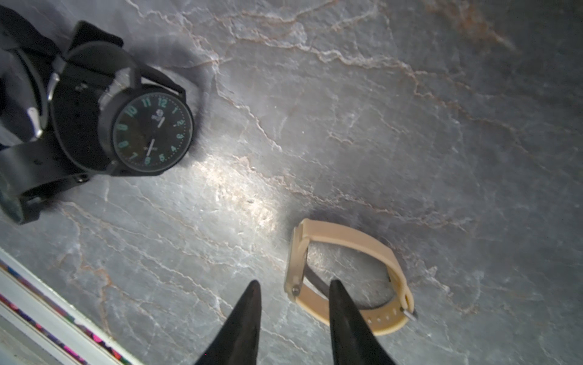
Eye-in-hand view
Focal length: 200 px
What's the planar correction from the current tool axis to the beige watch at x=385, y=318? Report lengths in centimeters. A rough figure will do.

right by 6 cm, then down by 4 cm

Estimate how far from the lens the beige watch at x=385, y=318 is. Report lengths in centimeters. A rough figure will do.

12 cm

